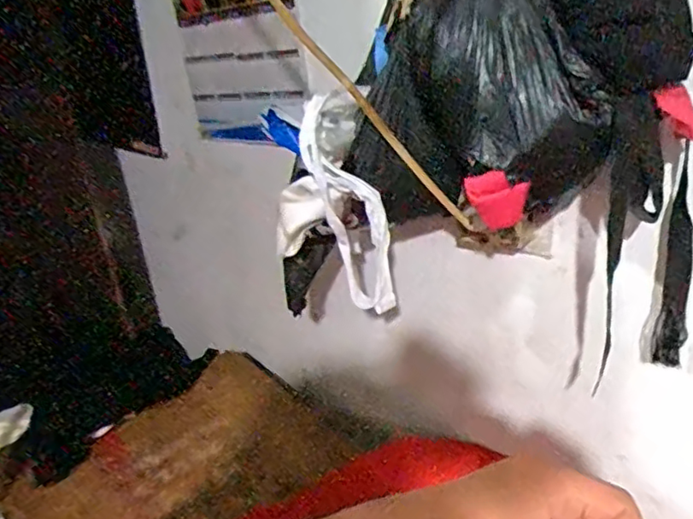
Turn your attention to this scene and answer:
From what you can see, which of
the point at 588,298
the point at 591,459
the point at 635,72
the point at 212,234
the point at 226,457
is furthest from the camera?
the point at 212,234

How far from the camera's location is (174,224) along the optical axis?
131.6 centimetres

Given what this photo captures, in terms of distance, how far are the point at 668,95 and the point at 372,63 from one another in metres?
0.321

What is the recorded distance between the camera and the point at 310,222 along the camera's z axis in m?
0.743

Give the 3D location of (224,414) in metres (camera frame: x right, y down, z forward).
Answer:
(-0.201, 0.257, 1.027)

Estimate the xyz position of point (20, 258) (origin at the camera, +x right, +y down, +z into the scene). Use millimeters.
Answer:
(-498, -2, 972)

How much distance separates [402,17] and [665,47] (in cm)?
25.9

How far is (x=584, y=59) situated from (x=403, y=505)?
16.03 inches

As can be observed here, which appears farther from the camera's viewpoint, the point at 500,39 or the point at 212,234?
the point at 212,234

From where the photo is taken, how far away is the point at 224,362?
3.971ft

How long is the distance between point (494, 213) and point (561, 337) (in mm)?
262

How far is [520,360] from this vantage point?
32.98 inches

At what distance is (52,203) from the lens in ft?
3.024

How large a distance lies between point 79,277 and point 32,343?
15.0cm

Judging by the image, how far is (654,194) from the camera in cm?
56.3

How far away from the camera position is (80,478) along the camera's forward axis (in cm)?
94.2

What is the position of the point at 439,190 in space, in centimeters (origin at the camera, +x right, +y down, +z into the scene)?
(10.7, -7.9, 69.3)

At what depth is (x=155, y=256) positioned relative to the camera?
53.45 inches

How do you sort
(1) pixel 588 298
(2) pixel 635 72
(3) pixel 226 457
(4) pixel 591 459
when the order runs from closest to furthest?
1. (2) pixel 635 72
2. (1) pixel 588 298
3. (4) pixel 591 459
4. (3) pixel 226 457

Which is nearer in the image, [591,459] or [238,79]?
[591,459]

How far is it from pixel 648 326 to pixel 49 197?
81.3cm

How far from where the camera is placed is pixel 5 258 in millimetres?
937
